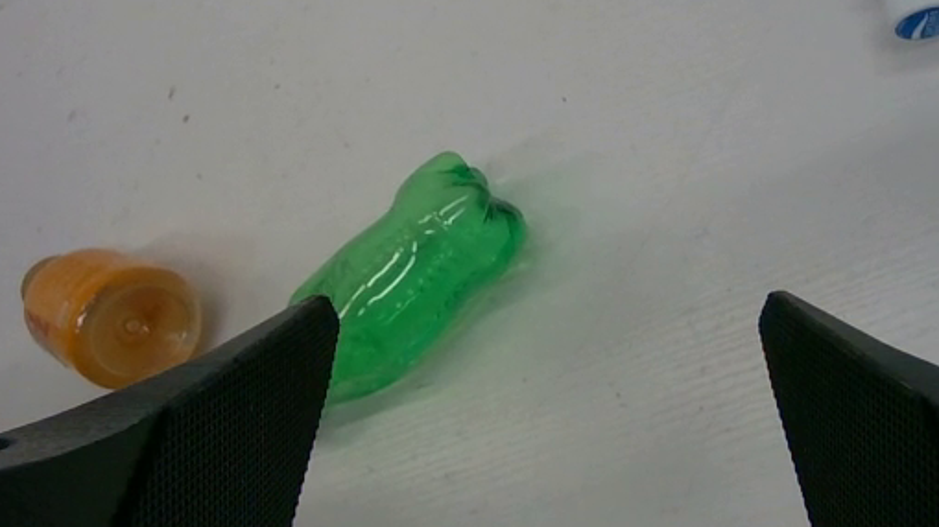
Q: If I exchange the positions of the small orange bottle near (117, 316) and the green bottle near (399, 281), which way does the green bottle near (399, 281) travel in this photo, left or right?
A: left
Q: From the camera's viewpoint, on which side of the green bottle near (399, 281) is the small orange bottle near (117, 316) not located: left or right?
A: right
